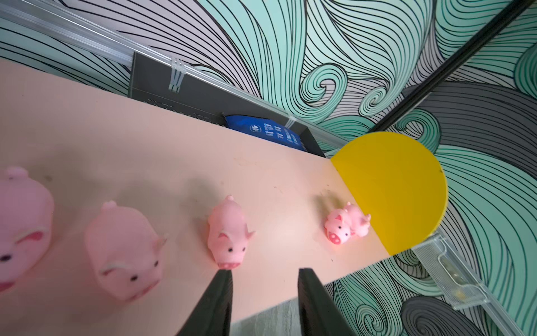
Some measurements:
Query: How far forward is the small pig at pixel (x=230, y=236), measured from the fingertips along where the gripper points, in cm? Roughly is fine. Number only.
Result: 4
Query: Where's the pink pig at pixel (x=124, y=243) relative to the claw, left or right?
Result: left
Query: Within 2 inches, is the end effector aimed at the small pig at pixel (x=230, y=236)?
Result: yep
